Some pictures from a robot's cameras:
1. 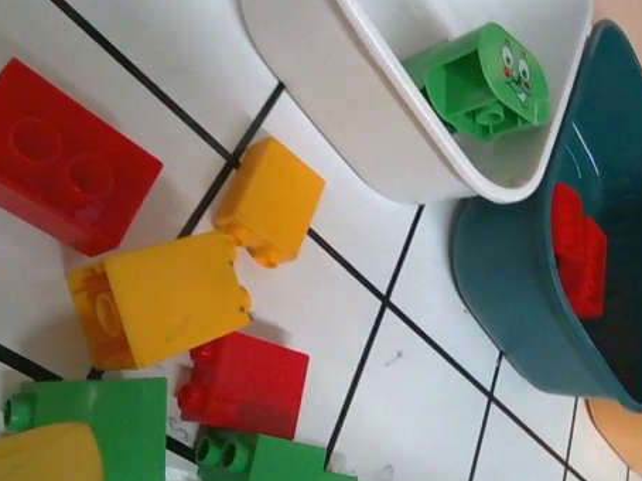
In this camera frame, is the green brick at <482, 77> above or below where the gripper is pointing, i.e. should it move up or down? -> up
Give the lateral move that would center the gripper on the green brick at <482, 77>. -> right 1.9 inches
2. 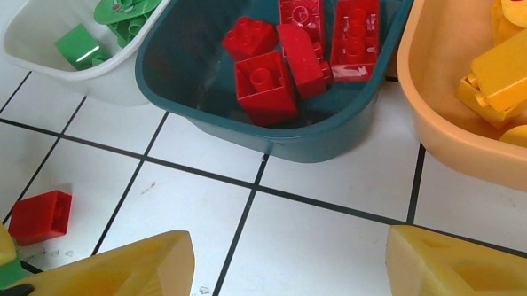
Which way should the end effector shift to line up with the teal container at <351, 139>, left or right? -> right
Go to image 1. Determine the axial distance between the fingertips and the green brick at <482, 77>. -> roughly 7.4 inches
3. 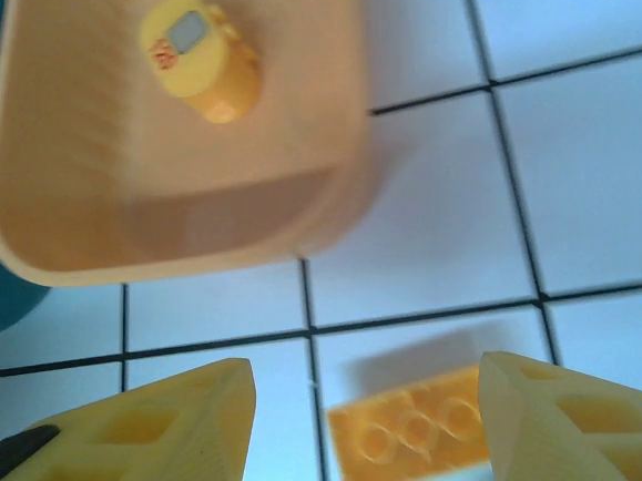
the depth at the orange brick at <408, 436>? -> roughly 6.3 inches
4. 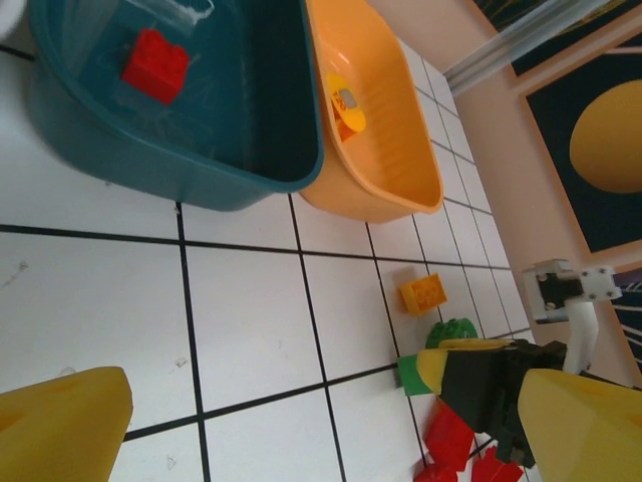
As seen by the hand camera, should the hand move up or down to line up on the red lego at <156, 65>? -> up
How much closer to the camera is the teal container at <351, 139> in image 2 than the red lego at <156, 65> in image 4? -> 1.3 inches
